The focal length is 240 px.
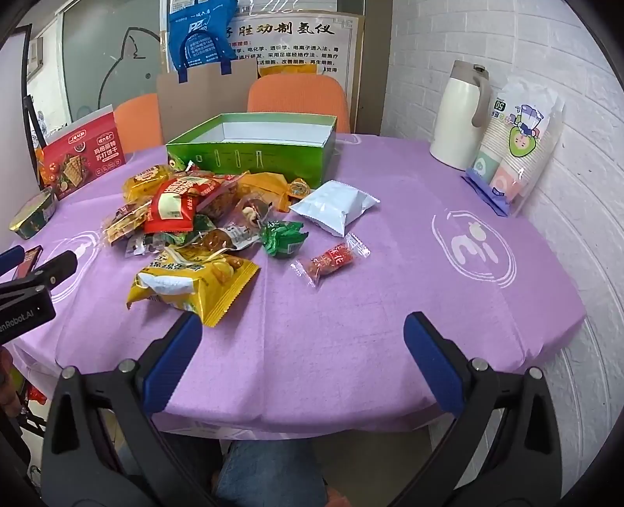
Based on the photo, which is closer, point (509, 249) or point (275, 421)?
point (275, 421)

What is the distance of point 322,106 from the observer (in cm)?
71.6

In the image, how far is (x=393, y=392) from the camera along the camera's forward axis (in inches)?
5.78

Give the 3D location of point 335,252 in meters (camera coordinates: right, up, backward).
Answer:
(0.022, 0.001, -0.224)

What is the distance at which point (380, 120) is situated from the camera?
1.025 metres

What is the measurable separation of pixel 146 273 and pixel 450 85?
0.620m

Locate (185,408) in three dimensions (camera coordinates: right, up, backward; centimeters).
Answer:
(-8.9, -11.2, -12.7)

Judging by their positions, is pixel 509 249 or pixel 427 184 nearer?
pixel 509 249

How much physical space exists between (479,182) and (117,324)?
59.2 centimetres

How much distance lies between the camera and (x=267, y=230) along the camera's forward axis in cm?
22.8

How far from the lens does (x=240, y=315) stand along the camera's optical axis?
0.621 ft

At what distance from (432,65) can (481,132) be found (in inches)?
15.43

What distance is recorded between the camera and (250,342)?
0.172 m

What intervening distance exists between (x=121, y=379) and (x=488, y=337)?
10.39 inches

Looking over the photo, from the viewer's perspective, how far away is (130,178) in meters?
0.289

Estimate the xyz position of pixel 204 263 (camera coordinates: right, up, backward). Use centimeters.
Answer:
(-8.7, -0.8, -18.0)

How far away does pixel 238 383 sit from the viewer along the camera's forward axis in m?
0.147

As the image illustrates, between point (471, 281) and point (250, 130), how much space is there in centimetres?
48.5

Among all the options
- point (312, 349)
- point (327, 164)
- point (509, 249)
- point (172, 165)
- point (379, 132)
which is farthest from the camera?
point (379, 132)

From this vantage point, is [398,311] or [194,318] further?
[398,311]

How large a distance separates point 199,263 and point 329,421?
0.153 m

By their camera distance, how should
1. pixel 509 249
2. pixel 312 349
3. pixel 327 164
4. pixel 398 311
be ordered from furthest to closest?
pixel 327 164 → pixel 509 249 → pixel 398 311 → pixel 312 349

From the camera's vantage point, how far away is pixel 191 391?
5.42 inches
